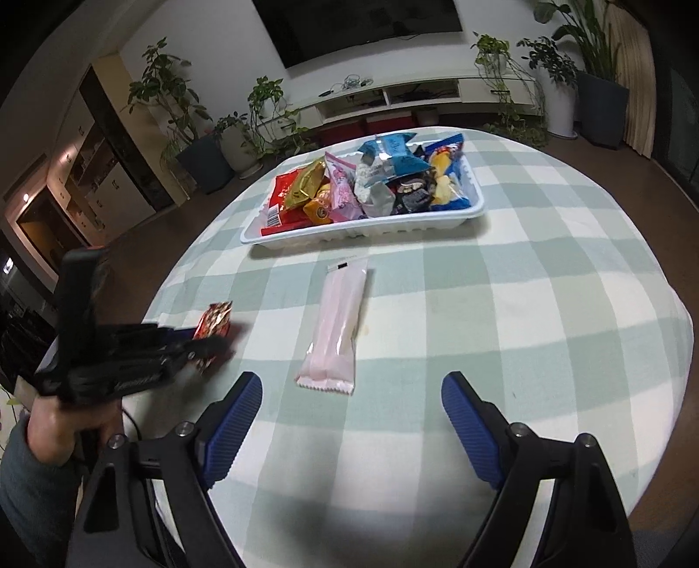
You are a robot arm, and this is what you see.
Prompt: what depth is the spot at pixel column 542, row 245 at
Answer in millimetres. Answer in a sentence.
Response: From where the picture was taken, the spot at pixel column 542, row 245 is about 199 mm away.

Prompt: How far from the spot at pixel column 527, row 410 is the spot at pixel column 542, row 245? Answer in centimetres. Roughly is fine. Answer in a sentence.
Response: A straight line from the spot at pixel column 542, row 245 to the spot at pixel column 527, row 410 would be 15 cm long.

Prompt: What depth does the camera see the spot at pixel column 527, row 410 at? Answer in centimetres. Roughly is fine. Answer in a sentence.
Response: The distance between the lens and the spot at pixel column 527, row 410 is 13 cm.

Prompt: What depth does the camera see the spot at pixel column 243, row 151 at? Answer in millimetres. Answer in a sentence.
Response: From where the picture was taken, the spot at pixel column 243, row 151 is about 1844 mm away.

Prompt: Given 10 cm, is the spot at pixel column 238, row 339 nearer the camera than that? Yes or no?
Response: no

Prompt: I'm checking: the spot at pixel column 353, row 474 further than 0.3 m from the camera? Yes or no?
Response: no

